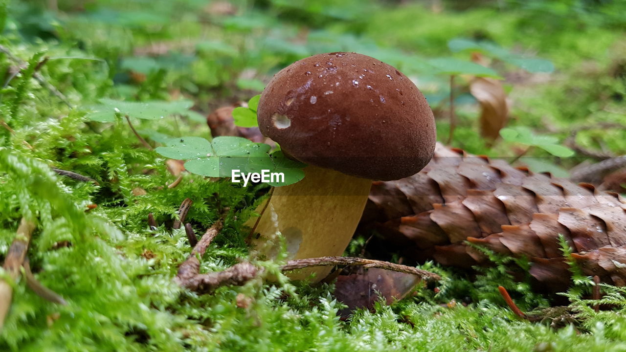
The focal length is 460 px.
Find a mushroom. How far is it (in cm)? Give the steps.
Location: (337, 148)
Endpoints: (292, 276), (378, 60)
Size in the image = sqrt((378 - 292)^2 + (276 - 60)^2) = 232 px
Real size ≈ 5.6 cm
Depth = focal length * real size / size in the image = 460 * 5.6 / 232 = 11.1 cm
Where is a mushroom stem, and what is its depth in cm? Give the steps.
Location: (311, 218)
Endpoints: (257, 254), (366, 179)
Size in the image = sqrt((366 - 257)^2 + (254 - 179)^2) = 132 px
Real size ≈ 3.6 cm
Depth = focal length * real size / size in the image = 460 * 3.6 / 132 = 12.5 cm
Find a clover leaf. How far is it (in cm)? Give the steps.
Location: (230, 157)
Endpoints: (158, 147), (301, 168)
Size in the image = sqrt((301 - 158)^2 + (168 - 147)^2) = 145 px
Real size ≈ 3.9 cm
Depth = focal length * real size / size in the image = 460 * 3.9 / 145 = 12.4 cm
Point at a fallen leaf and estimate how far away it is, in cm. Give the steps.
Location: (371, 287)
Endpoints: (335, 294), (420, 279)
Size in the image = sqrt((420 - 335)^2 + (294 - 279)^2) = 86 px
Real size ≈ 2.4 cm
Depth = focal length * real size / size in the image = 460 * 2.4 / 86 = 12.8 cm
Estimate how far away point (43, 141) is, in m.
0.128
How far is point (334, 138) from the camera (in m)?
0.104
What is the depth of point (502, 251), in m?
0.132
